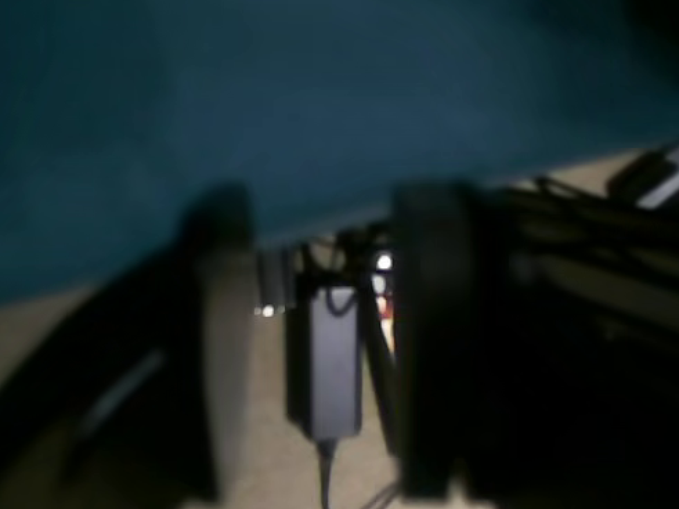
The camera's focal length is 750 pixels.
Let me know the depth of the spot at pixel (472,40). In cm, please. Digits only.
17.7
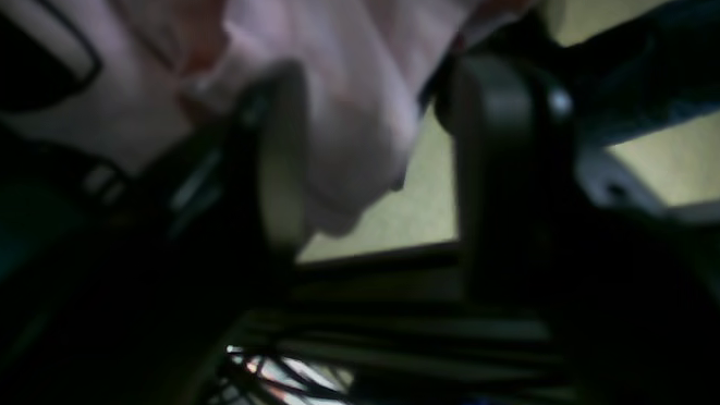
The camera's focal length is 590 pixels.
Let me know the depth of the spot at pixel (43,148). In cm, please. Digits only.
17.3
